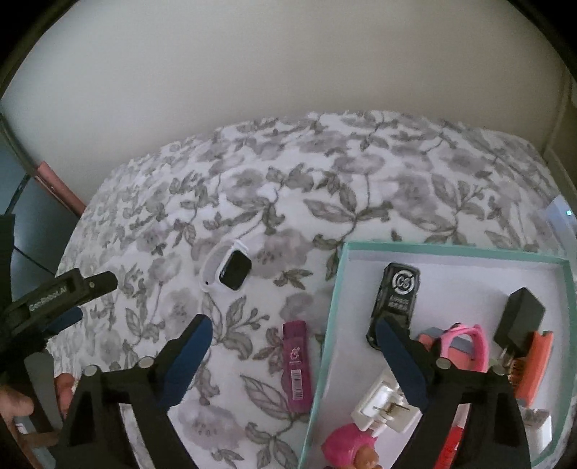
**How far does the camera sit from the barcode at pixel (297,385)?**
16.1 cm.

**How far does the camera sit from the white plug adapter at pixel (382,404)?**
10.6 cm.

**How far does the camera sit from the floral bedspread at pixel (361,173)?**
25.0 cm.

